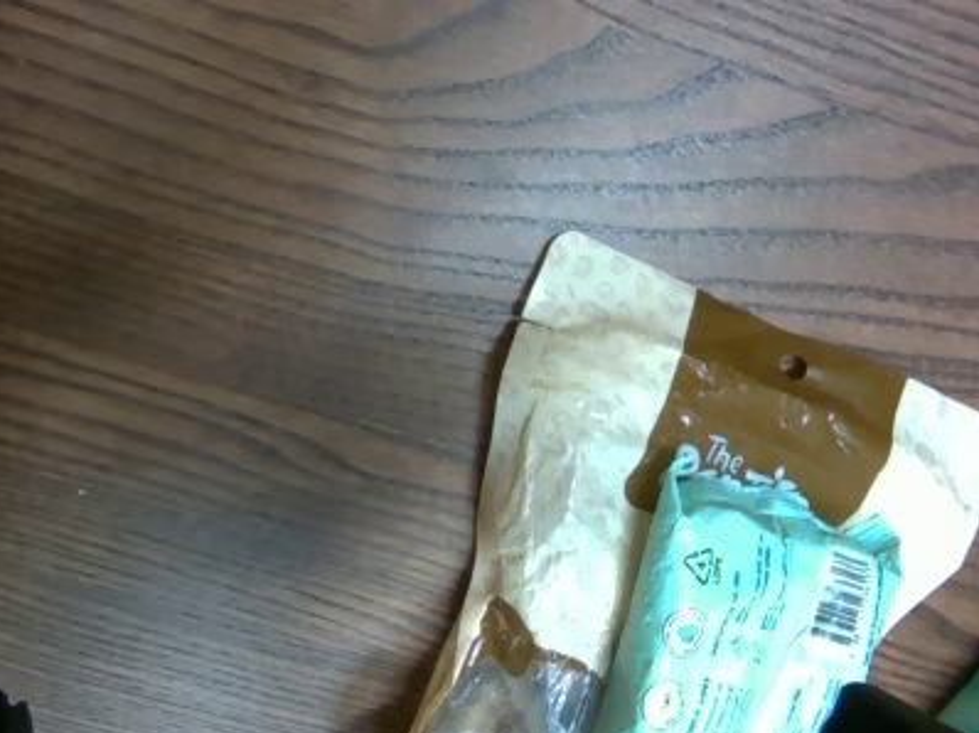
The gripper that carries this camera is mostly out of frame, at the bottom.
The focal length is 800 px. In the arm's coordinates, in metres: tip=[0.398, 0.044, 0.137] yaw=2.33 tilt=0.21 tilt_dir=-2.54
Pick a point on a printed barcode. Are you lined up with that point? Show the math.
Printed barcode: pixel (849, 576)
Spot straight below the gripper: (380, 437)
Offset right in the picture ≈ 0.127 m
Offset up in the picture ≈ -0.031 m
Picture right, in the arm's axes = (cos(yaw), sin(yaw)) = (cos(2.33), sin(2.33)) = (-0.688, 0.725)
Picture up, in the arm's axes = (-sin(yaw), cos(yaw)) = (-0.725, -0.688)
Move = offset right · picture right + offset up · picture up = 0.127 · (-0.688, 0.725) + (-0.031) · (-0.725, -0.688) = (-0.065, 0.113) m
New position = tip + move = (0.398, 0.044) + (-0.065, 0.113) = (0.333, 0.157) m
Distance to move = √((-0.065)² + 0.113²) = 0.130 m
Lined up (within 0.02 m)? 0.130 ≥ 0.02, so no
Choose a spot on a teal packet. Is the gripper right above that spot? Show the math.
Teal packet: pixel (768, 589)
Spot straight below the gripper: (380, 437)
Offset right in the picture ≈ 0.100 m
Offset up in the picture ≈ -0.030 m
Picture right, in the arm's axes = (cos(yaw), sin(yaw)) = (cos(2.33), sin(2.33)) = (-0.688, 0.725)
Picture up, in the arm's axes = (-sin(yaw), cos(yaw)) = (-0.725, -0.688)
Move = offset right · picture right + offset up · picture up = 0.100 · (-0.688, 0.725) + (-0.030) · (-0.725, -0.688) = (-0.047, 0.093) m
New position = tip + move = (0.398, 0.044) + (-0.047, 0.093) = (0.351, 0.137) m
Distance to move = √((-0.047)² + 0.093²) = 0.104 m
Lined up (within 0.02 m)? 0.104 ≥ 0.02, so no
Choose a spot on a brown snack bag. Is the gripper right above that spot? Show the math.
Brown snack bag: pixel (648, 370)
Spot straight below the gripper: (380, 437)
Offset right in the picture ≈ 0.072 m
Offset up in the picture ≈ 0.023 m
Picture right, in the arm's axes = (cos(yaw), sin(yaw)) = (cos(2.33), sin(2.33)) = (-0.688, 0.725)
Picture up, in the arm's axes = (-sin(yaw), cos(yaw)) = (-0.725, -0.688)
Move = offset right · picture right + offset up · picture up = 0.072 · (-0.688, 0.725) + 0.023 · (-0.725, -0.688) = (-0.066, 0.036) m
New position = tip + move = (0.398, 0.044) + (-0.066, 0.036) = (0.332, 0.080) m
Distance to move = √((-0.066)² + 0.036²) = 0.075 m
Lined up (within 0.02 m)? 0.075 ≥ 0.02, so no
